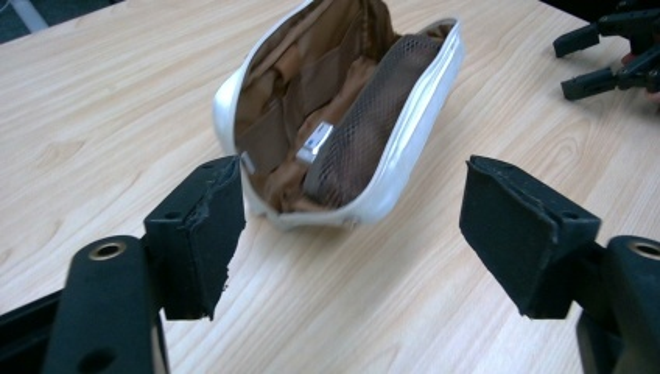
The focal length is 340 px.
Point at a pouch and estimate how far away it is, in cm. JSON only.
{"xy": [329, 103], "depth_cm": 31.9}
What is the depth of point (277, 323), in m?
0.21
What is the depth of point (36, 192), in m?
0.26
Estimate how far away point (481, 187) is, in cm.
9.4
